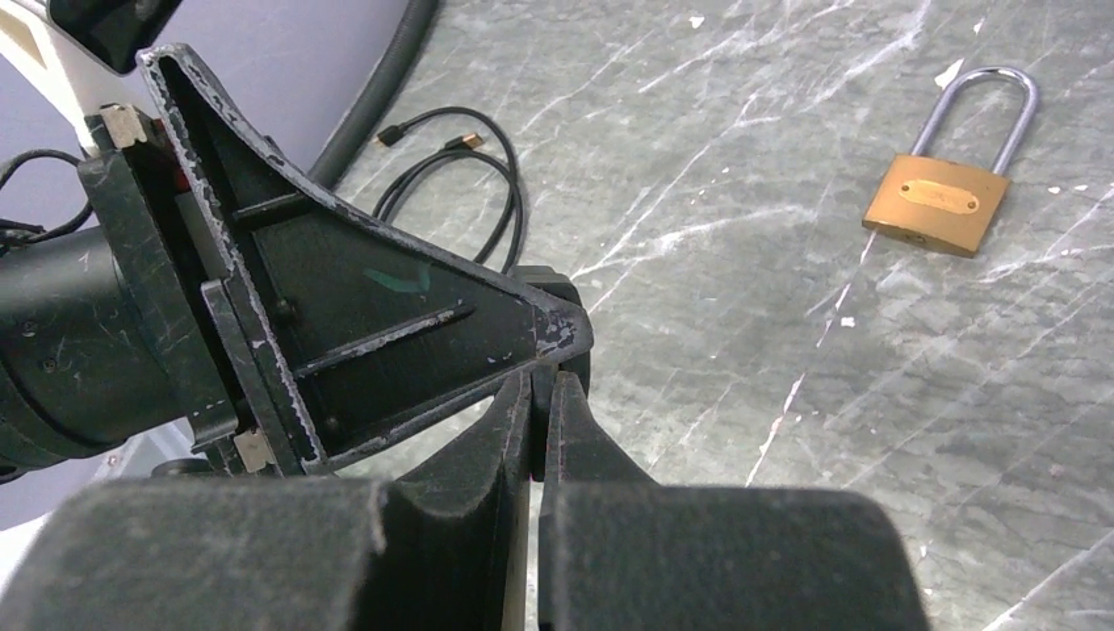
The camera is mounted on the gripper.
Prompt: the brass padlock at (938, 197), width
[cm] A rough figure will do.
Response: 5 cm

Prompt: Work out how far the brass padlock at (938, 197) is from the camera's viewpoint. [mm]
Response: 302 mm

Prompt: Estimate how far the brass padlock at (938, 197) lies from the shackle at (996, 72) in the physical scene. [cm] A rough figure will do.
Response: 9 cm

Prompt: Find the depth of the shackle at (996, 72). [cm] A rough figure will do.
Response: 32 cm

